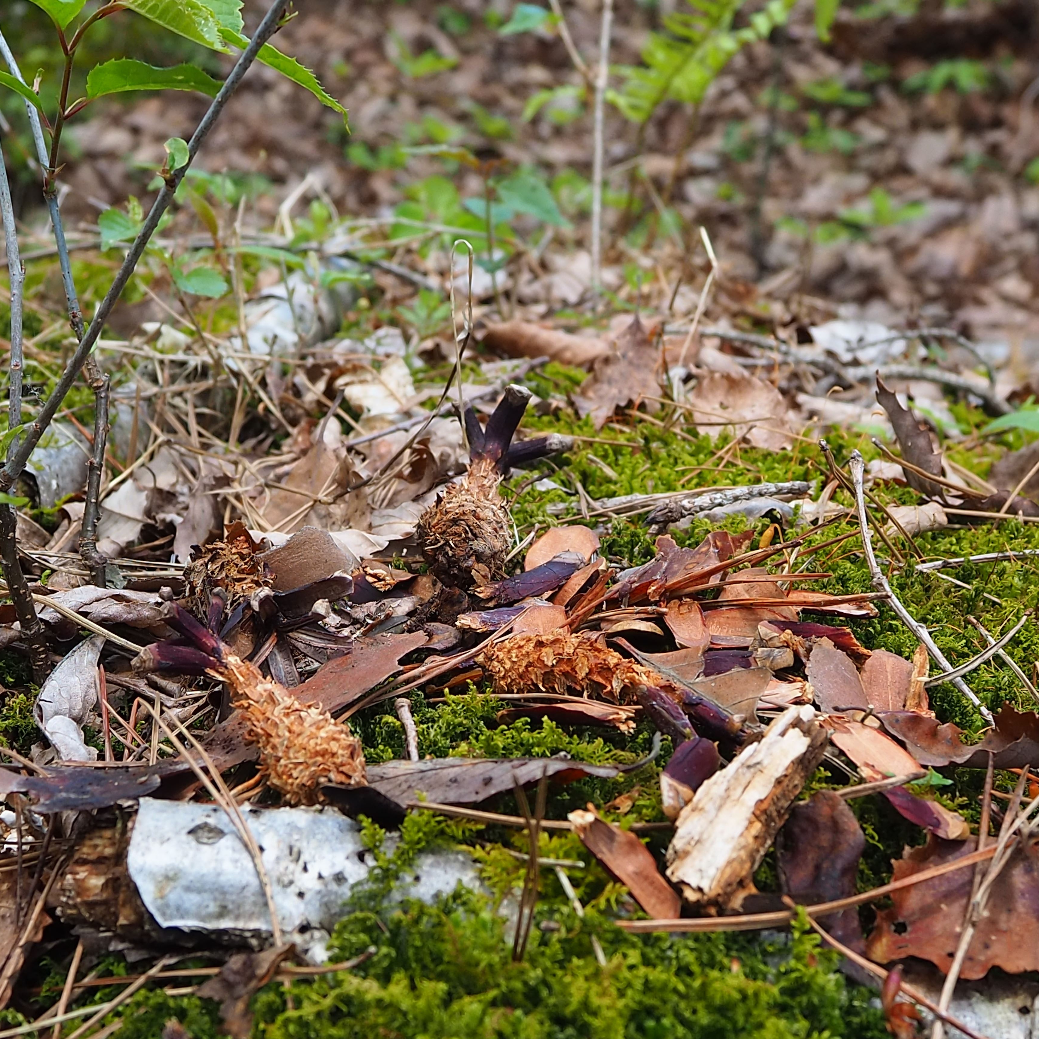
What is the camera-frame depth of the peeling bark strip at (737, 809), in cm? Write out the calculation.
Opposite edges: (809, 704), (698, 909)
True size across the line of sight ≈ 6.2 cm
Size in pixels = √((809 - 698)² + (909 - 704)²) = 233 px
Focal length ≈ 1180 px
Depth = focal length × true size / size in pixels = 1180 × 6.2 / 233 = 31.4 cm
